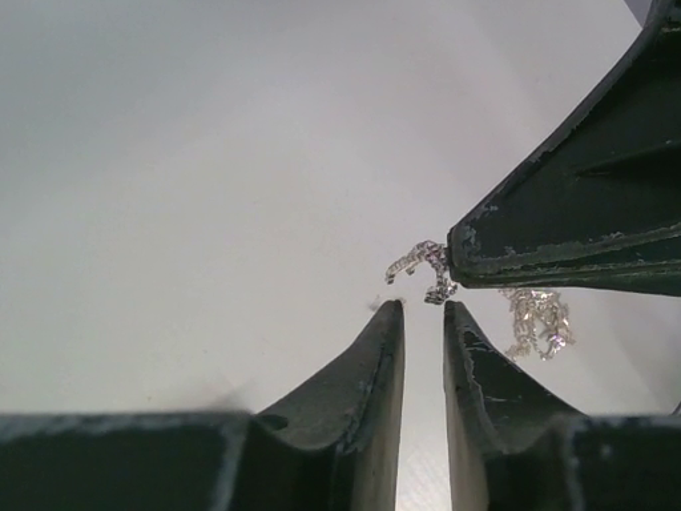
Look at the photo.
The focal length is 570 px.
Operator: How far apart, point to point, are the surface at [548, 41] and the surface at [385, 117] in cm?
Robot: 20.9 centimetres
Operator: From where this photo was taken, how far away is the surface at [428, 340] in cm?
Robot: 40.7 centimetres
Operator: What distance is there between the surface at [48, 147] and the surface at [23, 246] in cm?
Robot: 6.0 centimetres
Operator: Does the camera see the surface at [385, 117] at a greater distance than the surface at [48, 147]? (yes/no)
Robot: yes
